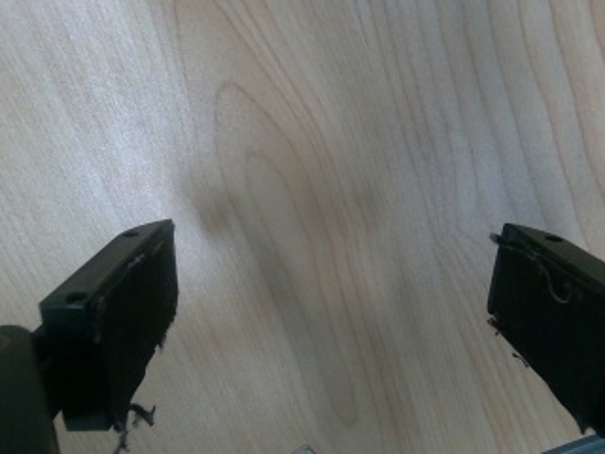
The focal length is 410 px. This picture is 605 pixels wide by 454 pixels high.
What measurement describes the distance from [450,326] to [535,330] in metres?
0.064

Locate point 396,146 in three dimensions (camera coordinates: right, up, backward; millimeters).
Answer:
(30, 25, -131)

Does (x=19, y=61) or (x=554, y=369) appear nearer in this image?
(x=554, y=369)

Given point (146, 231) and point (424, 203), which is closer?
point (146, 231)

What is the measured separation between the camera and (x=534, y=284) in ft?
0.279

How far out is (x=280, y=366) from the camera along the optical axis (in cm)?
14.5

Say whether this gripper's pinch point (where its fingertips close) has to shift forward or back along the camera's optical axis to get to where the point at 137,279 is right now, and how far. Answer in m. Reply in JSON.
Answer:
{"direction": "back", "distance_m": 0.036}

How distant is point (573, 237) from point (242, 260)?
114mm

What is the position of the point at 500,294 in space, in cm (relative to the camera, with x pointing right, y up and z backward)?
(4.6, -1.6, -9.7)

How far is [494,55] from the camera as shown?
0.127m

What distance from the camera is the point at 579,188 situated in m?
0.139

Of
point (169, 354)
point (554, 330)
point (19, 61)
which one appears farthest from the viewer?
point (169, 354)

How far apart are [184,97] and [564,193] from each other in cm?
12.7

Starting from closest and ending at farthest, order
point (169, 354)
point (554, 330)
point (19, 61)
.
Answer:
1. point (554, 330)
2. point (19, 61)
3. point (169, 354)

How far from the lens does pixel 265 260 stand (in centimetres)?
13.6

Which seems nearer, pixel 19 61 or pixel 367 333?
pixel 19 61

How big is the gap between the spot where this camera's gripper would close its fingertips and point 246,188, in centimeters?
3.5

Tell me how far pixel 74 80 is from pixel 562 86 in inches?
5.88

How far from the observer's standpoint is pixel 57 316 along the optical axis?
61 mm

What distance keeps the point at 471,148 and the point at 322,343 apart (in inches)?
3.23

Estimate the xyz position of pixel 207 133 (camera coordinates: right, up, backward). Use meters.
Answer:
(-0.029, 0.029, -0.125)

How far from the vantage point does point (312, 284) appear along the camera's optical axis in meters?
0.139

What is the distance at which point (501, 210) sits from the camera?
0.455 feet

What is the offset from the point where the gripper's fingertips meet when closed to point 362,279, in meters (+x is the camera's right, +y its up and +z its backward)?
(0.014, -0.011, -0.027)

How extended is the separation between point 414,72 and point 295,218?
5.8cm

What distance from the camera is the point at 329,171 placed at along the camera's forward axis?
0.429 ft

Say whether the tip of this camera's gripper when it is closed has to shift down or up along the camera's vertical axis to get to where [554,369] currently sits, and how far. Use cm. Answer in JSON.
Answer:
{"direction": "down", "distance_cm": 2.1}
